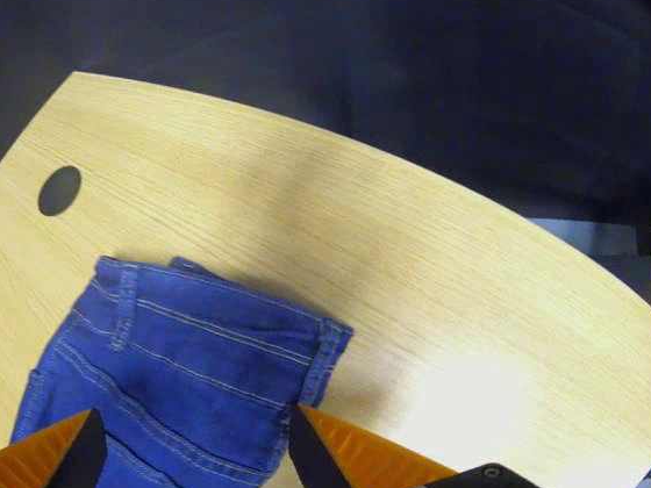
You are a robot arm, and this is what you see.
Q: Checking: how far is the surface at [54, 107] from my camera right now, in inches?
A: 12.4
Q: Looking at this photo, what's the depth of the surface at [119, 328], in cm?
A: 19.4
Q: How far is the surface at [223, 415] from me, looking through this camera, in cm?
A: 17.7
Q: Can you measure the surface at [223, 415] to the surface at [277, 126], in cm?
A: 22.2
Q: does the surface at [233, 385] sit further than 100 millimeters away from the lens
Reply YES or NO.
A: YES
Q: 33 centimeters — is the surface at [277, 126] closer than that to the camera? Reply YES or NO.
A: YES
